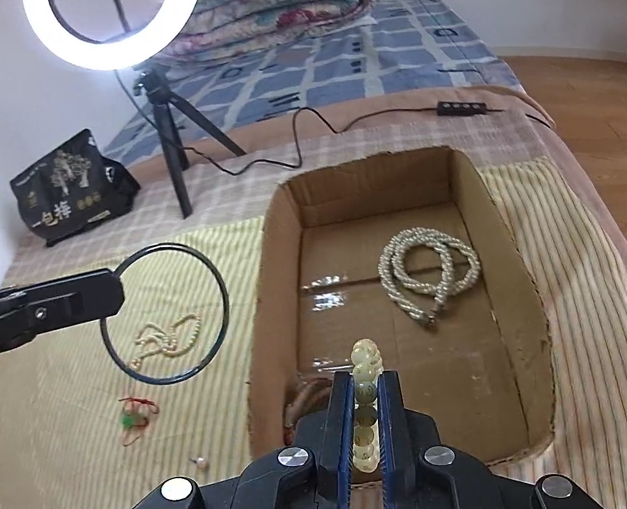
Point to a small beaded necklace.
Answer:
(169,341)

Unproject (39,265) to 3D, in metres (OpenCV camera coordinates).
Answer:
(-0.497, 0.008, 0.555)

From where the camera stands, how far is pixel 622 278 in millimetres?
236

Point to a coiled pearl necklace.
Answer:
(428, 270)

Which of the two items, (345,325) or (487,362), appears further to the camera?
(345,325)

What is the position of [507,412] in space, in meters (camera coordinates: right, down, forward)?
(0.121, 0.100, 0.204)

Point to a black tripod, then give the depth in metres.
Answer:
(171, 136), 0.462 metres

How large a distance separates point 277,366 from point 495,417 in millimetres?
149

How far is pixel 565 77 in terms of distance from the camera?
1.138 metres

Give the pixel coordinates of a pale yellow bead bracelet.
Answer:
(365,405)

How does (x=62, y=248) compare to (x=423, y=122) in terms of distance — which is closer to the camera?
(x=423, y=122)

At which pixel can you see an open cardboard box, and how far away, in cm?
[521, 270], 21.1 cm

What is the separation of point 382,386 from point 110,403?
320 millimetres

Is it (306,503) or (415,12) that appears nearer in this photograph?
(306,503)

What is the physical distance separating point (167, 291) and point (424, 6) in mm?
1262

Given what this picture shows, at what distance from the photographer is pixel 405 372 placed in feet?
0.807

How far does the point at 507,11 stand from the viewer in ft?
4.000

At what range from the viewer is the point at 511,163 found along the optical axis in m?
0.369

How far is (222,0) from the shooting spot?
3.074ft

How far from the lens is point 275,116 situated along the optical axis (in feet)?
2.146

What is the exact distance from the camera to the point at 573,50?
1.249m

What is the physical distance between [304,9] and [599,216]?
3.310 ft

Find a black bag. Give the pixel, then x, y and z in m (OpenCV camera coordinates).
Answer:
(71,190), at (-0.402, -0.112, 0.528)
